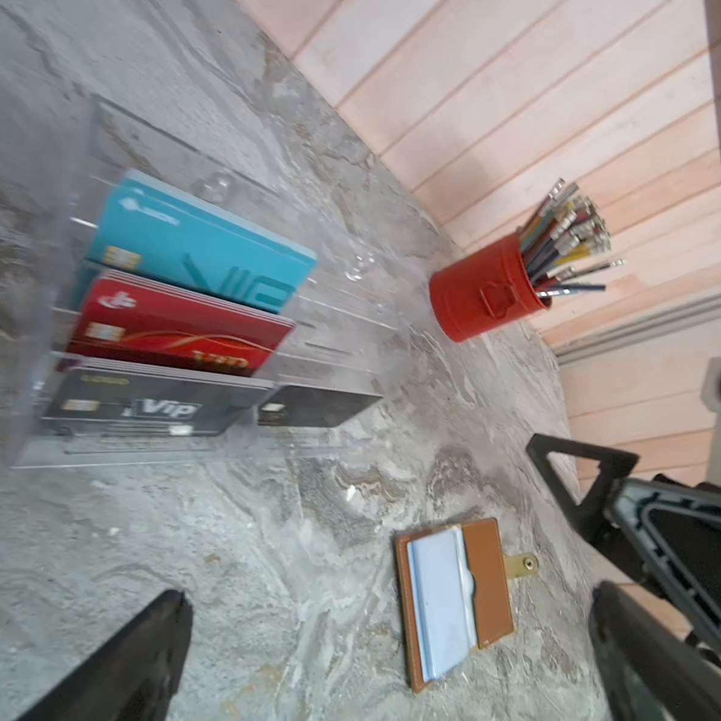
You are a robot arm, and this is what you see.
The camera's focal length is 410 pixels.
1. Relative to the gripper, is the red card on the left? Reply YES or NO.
YES
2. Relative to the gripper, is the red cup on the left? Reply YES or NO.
NO
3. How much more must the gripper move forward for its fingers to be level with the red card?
10.1 centimetres
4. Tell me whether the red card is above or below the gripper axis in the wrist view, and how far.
Up 2.9 centimetres
